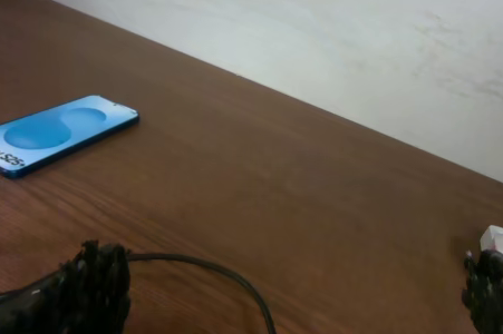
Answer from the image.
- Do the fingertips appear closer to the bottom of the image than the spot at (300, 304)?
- no
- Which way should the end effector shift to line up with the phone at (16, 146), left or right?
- left
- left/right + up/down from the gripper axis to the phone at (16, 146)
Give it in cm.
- 27.3 centimeters left, then 8.1 centimeters down
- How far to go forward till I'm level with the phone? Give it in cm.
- 22.7 centimeters
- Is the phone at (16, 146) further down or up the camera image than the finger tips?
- up
